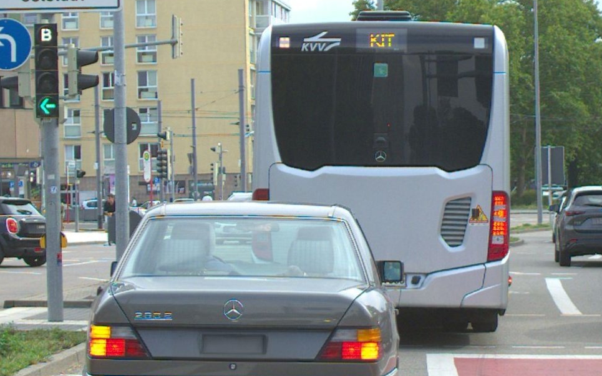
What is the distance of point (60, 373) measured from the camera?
54.7 ft

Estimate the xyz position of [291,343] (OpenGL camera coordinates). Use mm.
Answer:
(-48, -760, -10474)

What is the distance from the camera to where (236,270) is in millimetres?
12624

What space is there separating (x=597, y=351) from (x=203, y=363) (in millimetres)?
10626

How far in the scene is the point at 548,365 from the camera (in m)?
19.0

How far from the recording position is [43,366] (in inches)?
651

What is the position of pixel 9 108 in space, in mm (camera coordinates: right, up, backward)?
(-10487, 2854, -76795)

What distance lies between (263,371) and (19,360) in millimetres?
7338

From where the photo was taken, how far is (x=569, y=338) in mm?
22537

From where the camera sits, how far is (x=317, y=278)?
36.6 ft

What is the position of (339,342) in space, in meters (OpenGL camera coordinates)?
(0.19, -0.75, -10.47)

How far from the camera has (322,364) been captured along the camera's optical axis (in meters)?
10.5

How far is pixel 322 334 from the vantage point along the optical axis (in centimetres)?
1044

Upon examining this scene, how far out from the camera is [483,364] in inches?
742
